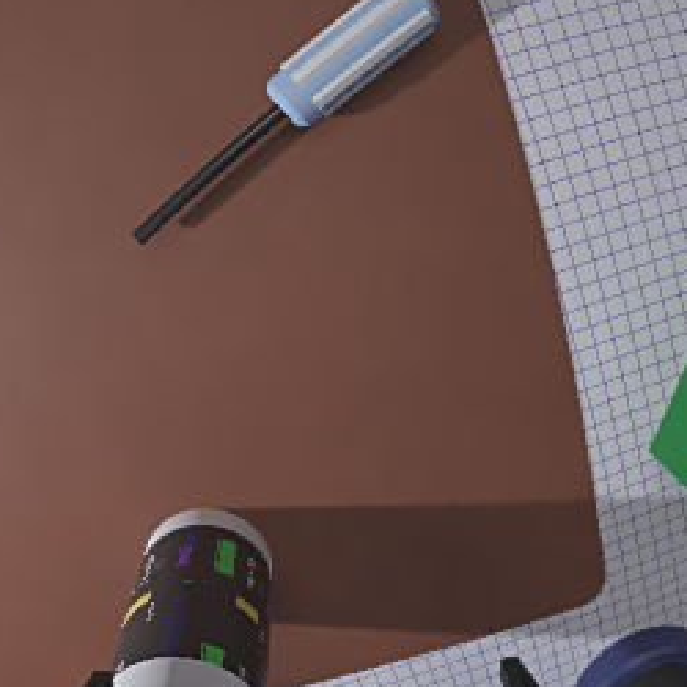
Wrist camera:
Work out how far the screwdriver located at (322, 75) is from the camera's viewpoint. [centimetres] Number only.
27.0
Work out how far the spot at pixel (463, 243) is from the camera's viewpoint. [centimetres] Number only.
31.4
Work out how far the spot at pixel (81, 45) is from the camera's viewpoint. [centimetres] Number only.
28.2
Work out how far the spot at pixel (671, 155) is from the camera's viewpoint. [centimetres] Number only.
31.0
